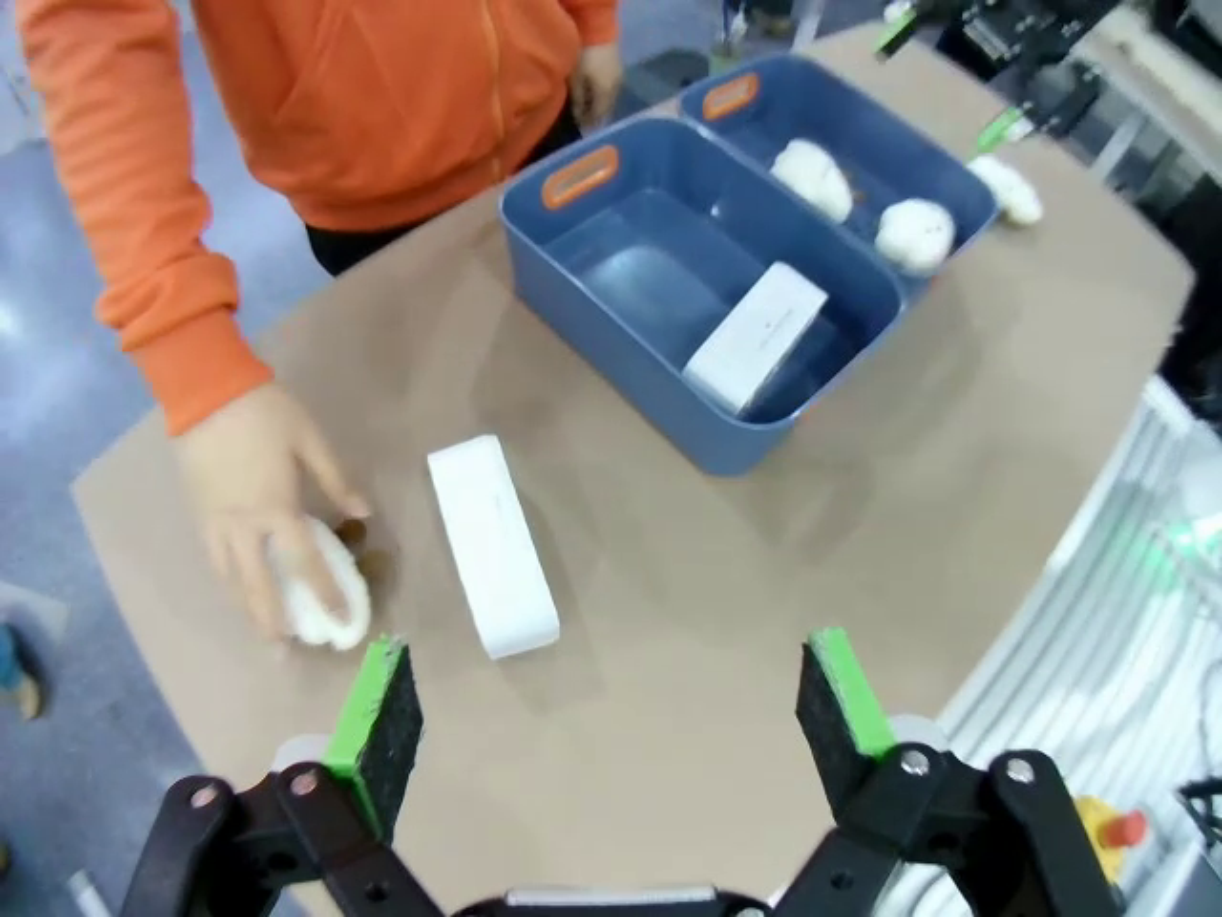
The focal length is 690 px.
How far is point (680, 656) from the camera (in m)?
0.46
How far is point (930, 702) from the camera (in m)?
0.45
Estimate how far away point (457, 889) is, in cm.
38.4
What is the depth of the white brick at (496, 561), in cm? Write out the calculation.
Physical span ≈ 13.6 cm
Edge pixels: (457, 443), (526, 650)
Apparent span = sqrt((526 - 457)^2 + (650 - 443)^2) = 218 px
Depth = focal length * physical span / apparent span = 690 * 13.6 / 218 = 43.0 cm
